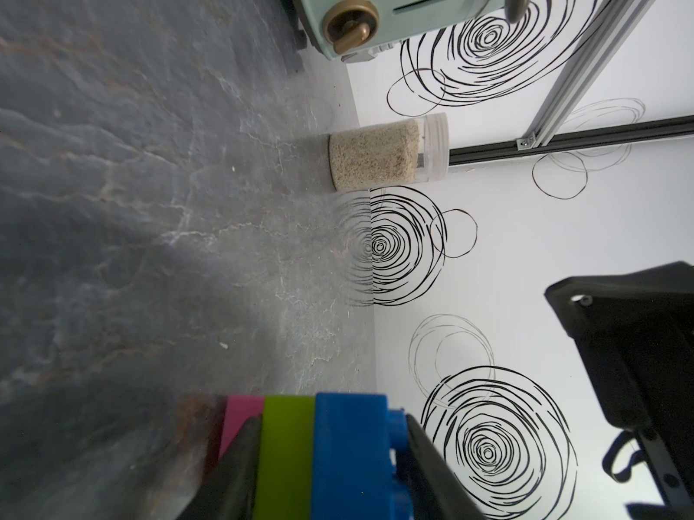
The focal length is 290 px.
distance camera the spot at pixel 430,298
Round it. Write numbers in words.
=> seventy-four centimetres
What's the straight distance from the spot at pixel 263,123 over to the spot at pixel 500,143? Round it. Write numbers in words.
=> seventy-seven centimetres
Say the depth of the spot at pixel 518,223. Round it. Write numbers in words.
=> seventy-four centimetres
